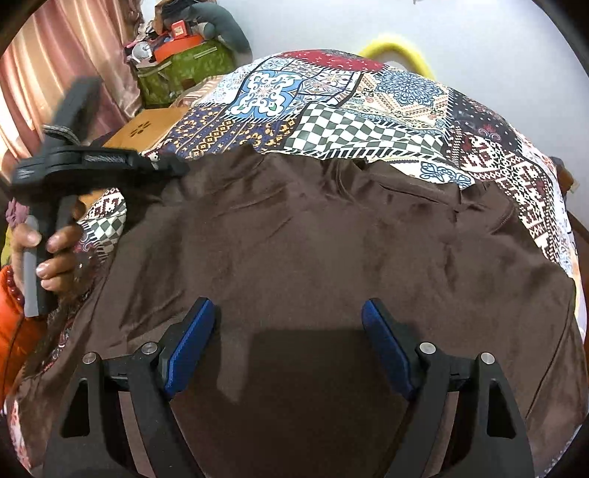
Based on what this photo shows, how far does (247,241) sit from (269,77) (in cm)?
38.2

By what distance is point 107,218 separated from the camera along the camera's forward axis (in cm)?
25.3

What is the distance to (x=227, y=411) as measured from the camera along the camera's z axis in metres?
0.09

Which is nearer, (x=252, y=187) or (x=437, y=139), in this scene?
(x=252, y=187)

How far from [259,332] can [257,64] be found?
53.6 centimetres

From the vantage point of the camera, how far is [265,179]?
0.608 ft

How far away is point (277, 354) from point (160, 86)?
161.8cm

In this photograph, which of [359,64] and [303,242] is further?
[359,64]

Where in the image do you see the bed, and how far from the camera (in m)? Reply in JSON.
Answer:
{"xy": [369, 120], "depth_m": 0.278}

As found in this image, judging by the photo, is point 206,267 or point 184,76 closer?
point 206,267

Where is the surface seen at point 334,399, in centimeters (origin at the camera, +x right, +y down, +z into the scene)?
(1.9, 7.6, 8.8)

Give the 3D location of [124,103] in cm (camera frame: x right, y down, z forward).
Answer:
(-117.9, -96.3, 105.7)

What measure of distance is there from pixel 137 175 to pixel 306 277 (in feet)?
0.51

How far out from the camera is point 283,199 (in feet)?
0.56

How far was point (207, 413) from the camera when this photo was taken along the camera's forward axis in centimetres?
8.6

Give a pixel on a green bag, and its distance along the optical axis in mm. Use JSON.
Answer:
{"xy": [183, 68], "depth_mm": 905}

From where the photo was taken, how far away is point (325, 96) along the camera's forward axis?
0.32 meters

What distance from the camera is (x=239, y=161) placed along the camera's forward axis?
7.83 inches

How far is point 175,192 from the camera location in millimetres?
184

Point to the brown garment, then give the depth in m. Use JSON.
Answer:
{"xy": [332, 257], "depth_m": 0.135}
